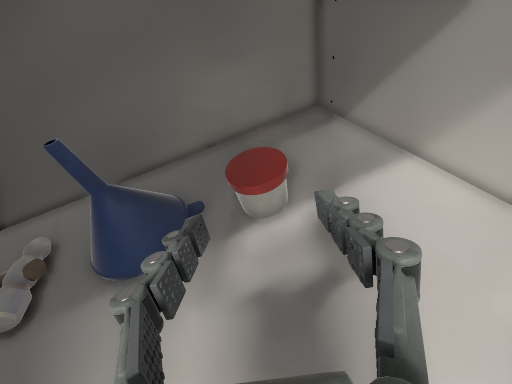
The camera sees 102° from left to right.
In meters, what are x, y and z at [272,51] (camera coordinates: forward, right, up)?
(0.302, 0.024, 0.206)

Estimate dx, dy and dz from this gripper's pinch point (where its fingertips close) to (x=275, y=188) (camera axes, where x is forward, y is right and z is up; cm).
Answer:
(4.7, 1.6, 2.6)

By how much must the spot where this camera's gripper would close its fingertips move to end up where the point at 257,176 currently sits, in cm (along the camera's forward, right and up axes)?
(4.2, -0.2, 3.7)

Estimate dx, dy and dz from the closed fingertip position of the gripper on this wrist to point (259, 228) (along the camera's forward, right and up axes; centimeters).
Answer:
(6.7, 0.1, -1.5)

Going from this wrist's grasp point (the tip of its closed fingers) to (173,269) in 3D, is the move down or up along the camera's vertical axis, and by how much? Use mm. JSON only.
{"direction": "down", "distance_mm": 18}

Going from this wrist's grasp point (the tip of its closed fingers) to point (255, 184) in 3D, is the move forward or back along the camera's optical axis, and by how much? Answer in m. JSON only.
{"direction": "forward", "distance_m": 0.035}

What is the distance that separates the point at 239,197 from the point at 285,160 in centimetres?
5.9

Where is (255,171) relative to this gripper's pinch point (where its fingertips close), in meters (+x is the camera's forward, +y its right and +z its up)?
(0.048, -0.003, 0.042)

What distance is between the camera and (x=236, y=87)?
1.029 ft

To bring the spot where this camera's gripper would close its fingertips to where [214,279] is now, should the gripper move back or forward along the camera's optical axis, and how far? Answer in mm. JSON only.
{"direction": "forward", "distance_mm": 38}

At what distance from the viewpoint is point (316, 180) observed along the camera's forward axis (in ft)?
0.81

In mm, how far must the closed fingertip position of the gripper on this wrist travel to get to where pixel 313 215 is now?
85

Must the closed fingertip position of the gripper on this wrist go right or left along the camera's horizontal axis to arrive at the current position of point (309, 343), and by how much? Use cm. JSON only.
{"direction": "right", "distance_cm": 3.3}

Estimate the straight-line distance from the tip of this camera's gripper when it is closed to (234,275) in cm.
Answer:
6.7

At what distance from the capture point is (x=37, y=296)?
0.21 meters

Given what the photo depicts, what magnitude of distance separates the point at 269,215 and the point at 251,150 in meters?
0.07

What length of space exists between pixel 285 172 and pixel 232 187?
0.171 feet

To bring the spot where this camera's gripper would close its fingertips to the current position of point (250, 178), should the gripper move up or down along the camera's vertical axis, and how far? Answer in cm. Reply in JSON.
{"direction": "up", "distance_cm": 3.5}

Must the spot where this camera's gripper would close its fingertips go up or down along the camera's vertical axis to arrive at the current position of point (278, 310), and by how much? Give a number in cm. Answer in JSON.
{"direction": "down", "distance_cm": 6.8}

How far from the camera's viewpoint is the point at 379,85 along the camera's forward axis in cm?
24.8
